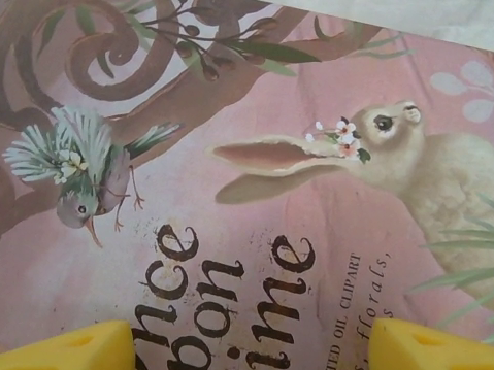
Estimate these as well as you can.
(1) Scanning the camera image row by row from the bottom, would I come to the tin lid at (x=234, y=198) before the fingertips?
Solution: No
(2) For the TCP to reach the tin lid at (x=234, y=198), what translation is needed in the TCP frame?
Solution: Left: 4 mm, up: 26 mm and forward: 21 mm
